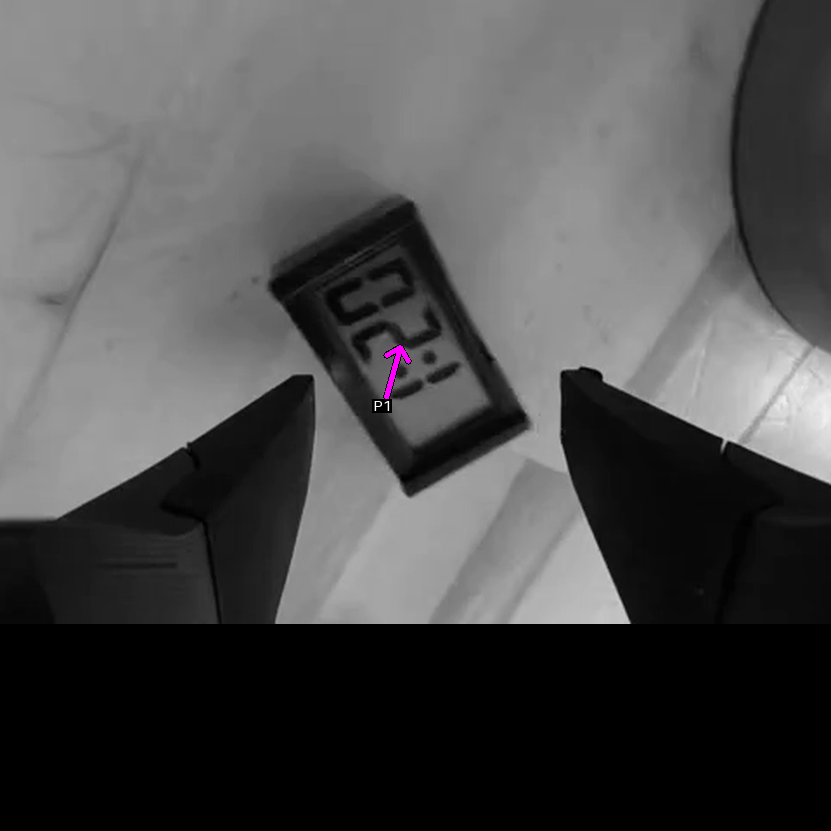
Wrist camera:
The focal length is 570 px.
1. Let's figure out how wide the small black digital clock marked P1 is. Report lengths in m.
around 0.034 meters
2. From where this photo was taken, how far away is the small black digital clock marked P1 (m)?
around 0.129 meters
